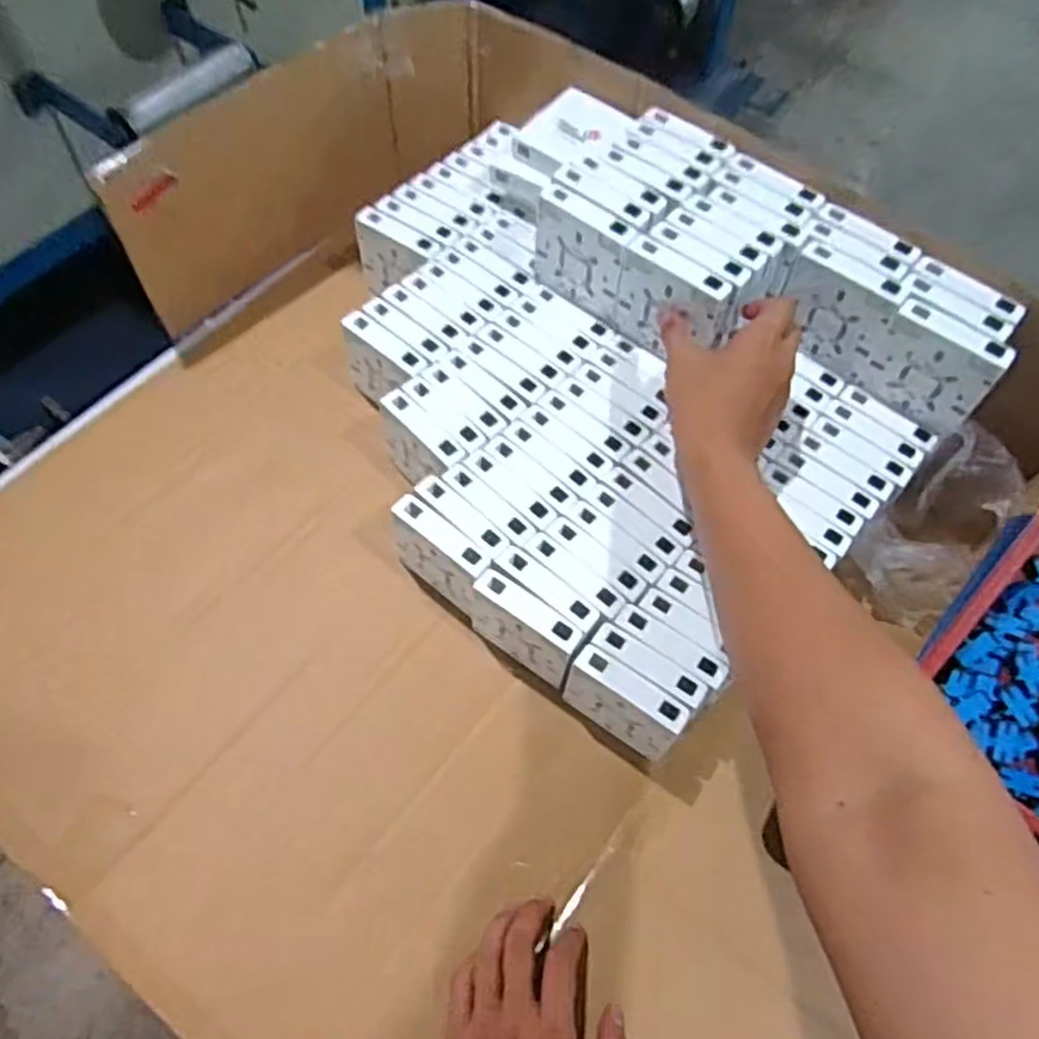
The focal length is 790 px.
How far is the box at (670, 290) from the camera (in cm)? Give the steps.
Edges: (651, 232), (651, 350)
Physical span: about 9.3 cm
Apparent span = 350 - 232 = 118 px
Distance = focal length * physical span / apparent span = 790 * 9.3 / 118 = 62.3 cm
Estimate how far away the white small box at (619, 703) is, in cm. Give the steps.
Edges: (571, 668), (677, 740)
Physical span: about 9.2 cm
Apparent span = sqrt((677 - 571)^2 + (740 - 668)^2) = 128 px
Distance = focal length * physical span / apparent span = 790 * 9.2 / 128 = 56.8 cm
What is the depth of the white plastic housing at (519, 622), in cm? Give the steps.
Edges: (472, 589), (571, 660)
Physical span: about 9.1 cm
Apparent span = sqrt((571 - 472)^2 + (660 - 589)^2) = 122 px
Distance = focal length * physical span / apparent span = 790 * 9.1 / 122 = 58.9 cm
